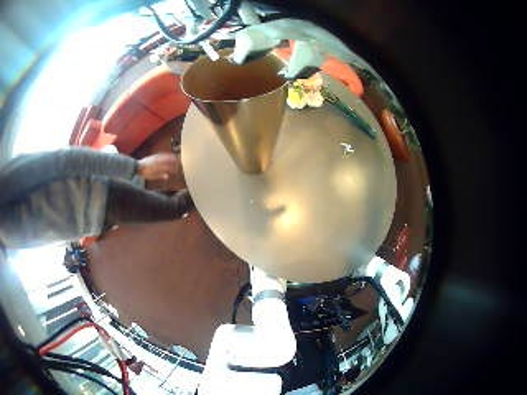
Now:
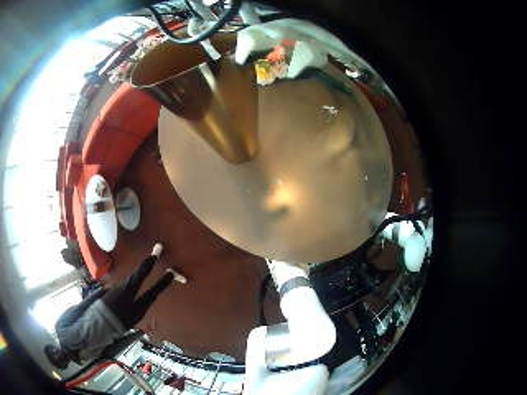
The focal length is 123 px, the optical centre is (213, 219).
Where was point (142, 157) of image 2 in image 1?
[159, 138]
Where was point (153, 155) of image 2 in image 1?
[171, 140]
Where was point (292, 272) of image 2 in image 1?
[270, 284]
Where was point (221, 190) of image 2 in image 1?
[227, 192]
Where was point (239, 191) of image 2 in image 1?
[243, 198]
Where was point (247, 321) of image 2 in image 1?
[218, 322]
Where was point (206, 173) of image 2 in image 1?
[217, 174]
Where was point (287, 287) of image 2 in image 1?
[262, 295]
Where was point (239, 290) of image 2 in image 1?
[218, 290]
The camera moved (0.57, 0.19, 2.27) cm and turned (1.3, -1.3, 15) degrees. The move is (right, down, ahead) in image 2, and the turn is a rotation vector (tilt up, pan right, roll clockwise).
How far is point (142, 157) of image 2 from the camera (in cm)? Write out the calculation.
Match in image 1: (159, 138)
Lens distortion: too large to triangulate
Estimated depth ≈ 134.7 cm
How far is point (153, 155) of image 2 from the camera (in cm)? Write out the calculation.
Match in image 1: (171, 140)
Lens distortion: too large to triangulate
Estimated depth ≈ 129.5 cm
